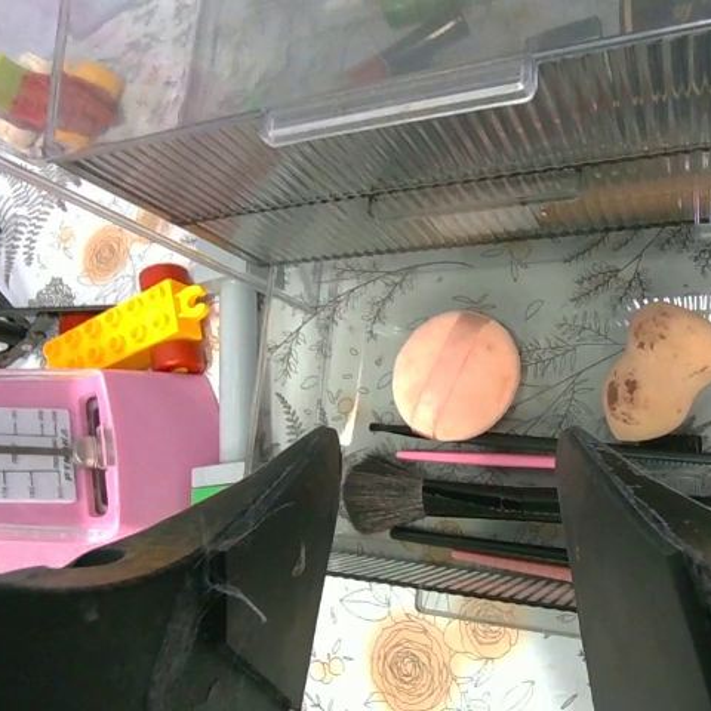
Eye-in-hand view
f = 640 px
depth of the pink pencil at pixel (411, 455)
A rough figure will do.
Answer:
~12in
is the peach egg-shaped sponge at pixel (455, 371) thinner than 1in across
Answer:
nope
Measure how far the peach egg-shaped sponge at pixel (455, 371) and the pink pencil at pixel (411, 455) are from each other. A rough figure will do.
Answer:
~2in
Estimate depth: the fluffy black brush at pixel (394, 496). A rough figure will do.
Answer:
~11in
